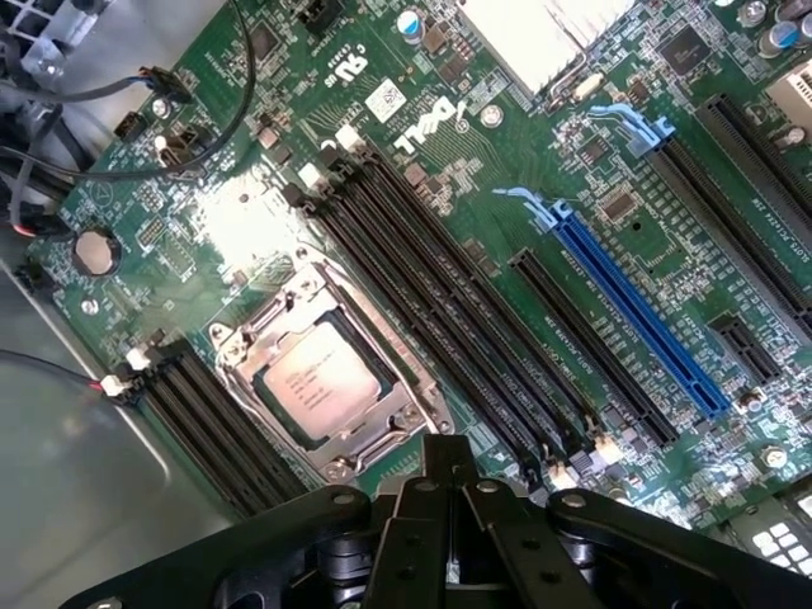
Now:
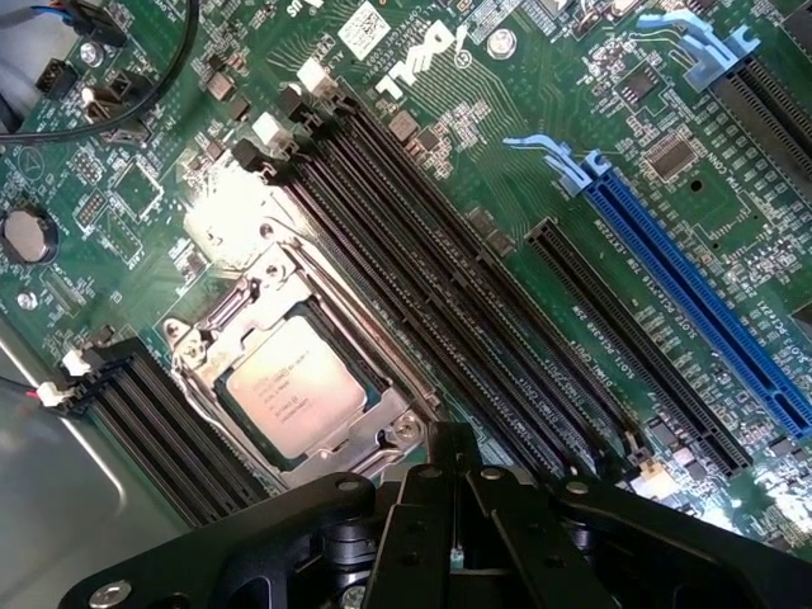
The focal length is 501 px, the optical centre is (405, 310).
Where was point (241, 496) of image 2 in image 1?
[271, 473]
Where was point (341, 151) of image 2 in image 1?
[366, 192]
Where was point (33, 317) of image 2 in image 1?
[94, 321]
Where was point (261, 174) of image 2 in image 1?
[303, 209]
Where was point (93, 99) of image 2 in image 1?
[165, 146]
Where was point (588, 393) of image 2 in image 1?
[556, 385]
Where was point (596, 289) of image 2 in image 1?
[562, 304]
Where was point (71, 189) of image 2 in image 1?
[135, 215]
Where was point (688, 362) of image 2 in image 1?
[632, 360]
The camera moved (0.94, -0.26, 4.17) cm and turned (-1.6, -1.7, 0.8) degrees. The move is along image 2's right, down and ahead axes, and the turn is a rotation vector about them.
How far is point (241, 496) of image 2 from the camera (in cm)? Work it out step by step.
Match in image 1: (271, 473)
Lens distortion: small
With the camera's turn undone = (271, 473) rotated by (1.6, 1.7, -0.8) degrees = (290, 458)
Shift in x = 290 − 241 = 49 px
Pixels from centre = 290 − 405 = -115 px
Depth = (focal length × move right − pixels from centre × move ahead) ÷ shift = (501 × 0.94 − (-115) × 4.17) ÷ 49 = (470.94 − (-479.55)) ÷ 49 = 950.49 ÷ 49 = 19.4 cm
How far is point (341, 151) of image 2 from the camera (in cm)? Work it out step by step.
Match in image 1: (366, 192)
Lens distortion: small
With the camera's turn undone = (366, 192) rotated by (1.6, 1.7, -0.8) degrees = (379, 178)
Shift in x = 379 − 341 = 38 px
Pixels from centre = 379 − 405 = -26 px
Depth = (focal length × move right − pixels from centre × move ahead) ÷ shift = (501 × 0.94 − (-26) × 4.17) ÷ 38 = (470.94 − (-108.42)) ÷ 38 = 579.36 ÷ 38 = 15.2 cm
